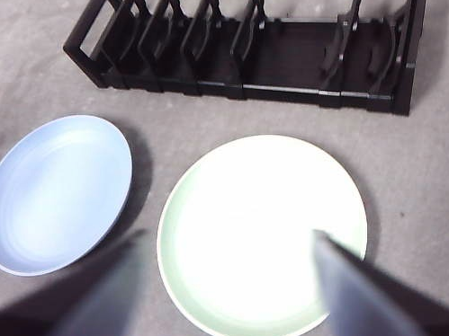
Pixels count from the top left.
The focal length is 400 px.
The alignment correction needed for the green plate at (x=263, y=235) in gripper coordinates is 2.6 centimeters to the right and 14.3 centimeters down.
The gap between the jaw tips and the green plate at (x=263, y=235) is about 28.2 centimeters.
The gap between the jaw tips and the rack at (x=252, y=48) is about 40.5 centimeters.
